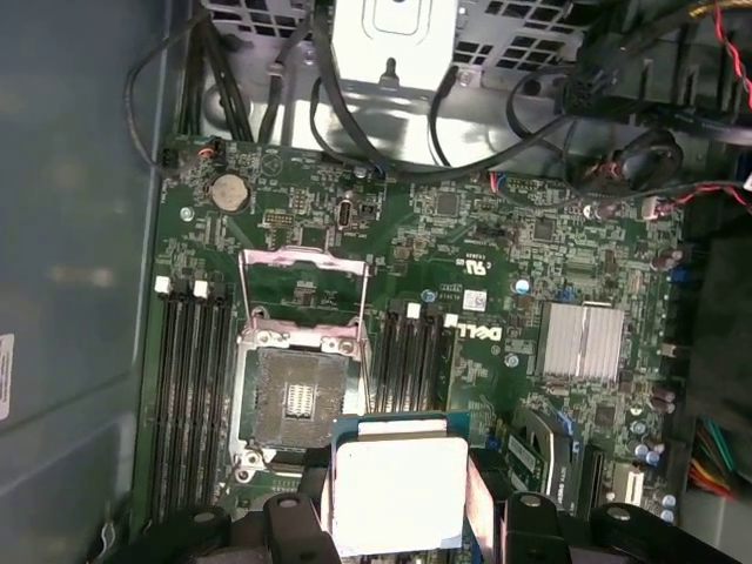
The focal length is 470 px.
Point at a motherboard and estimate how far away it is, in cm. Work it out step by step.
Position in the image: (324, 288)
Endpoints: (147, 332), (661, 339)
Apparent span = sqrt((661 - 147)^2 + (339 - 332)^2) = 514 px
True span ≈ 30.5 cm
Depth = focal length * true span / apparent span = 470 * 30.5 / 514 = 27.9 cm
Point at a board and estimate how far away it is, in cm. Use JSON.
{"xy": [450, 246], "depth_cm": 27.2}
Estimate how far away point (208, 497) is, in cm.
27.0
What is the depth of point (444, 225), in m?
0.271
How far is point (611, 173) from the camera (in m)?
0.268
